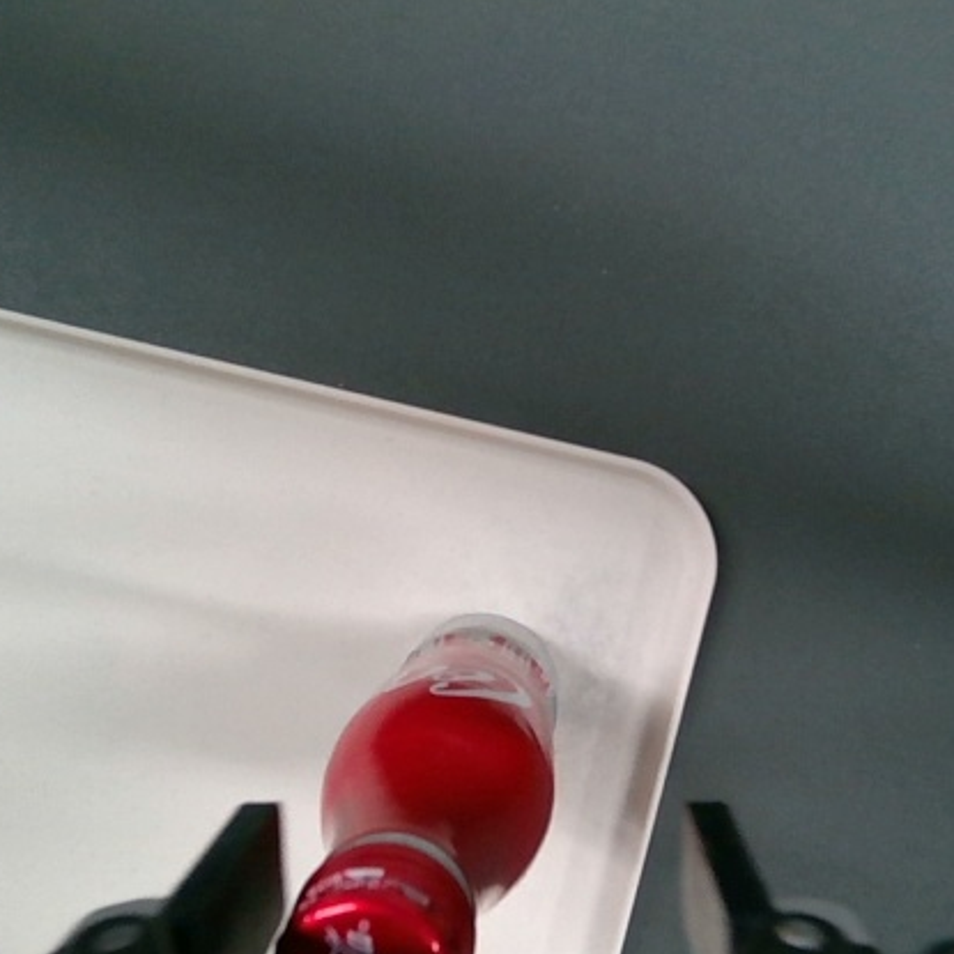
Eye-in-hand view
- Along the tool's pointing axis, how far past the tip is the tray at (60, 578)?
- 15 cm more.
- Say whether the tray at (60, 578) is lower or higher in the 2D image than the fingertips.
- In the 2D image, the tray at (60, 578) appears higher than the fingertips.
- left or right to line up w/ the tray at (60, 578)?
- The answer is left.
